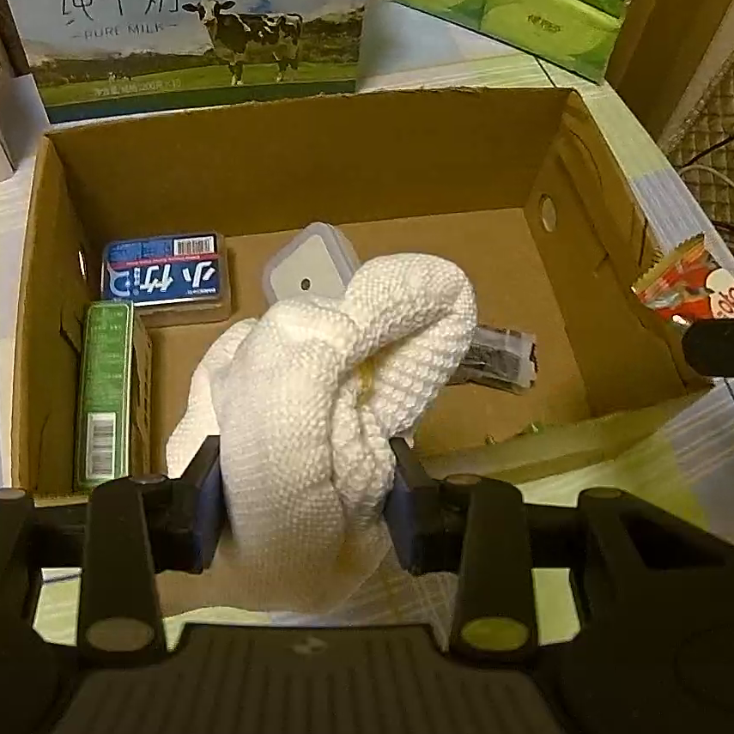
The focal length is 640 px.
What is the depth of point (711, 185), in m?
0.871
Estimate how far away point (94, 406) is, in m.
0.335
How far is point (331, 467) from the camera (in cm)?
12.3
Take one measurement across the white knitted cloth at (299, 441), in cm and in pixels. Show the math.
Actual span ~ 8.3 cm
Opposite edges: (236, 606), (368, 262)
Span in pixels = sqrt((368 - 236)**2 + (606 - 262)**2) = 368 px
